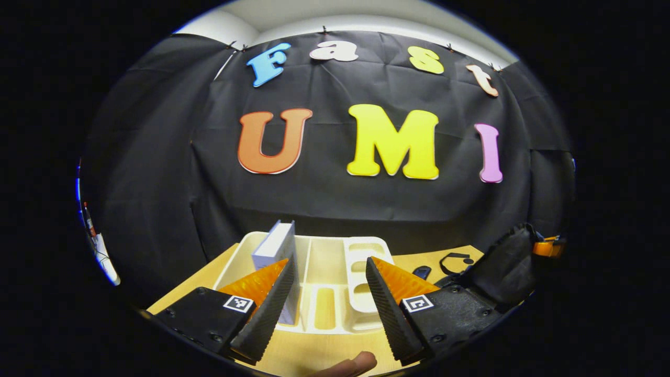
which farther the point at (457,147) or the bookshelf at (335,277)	The point at (457,147)
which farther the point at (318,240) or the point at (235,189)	The point at (235,189)
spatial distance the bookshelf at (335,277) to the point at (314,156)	17.6 in
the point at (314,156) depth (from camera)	22.6 in
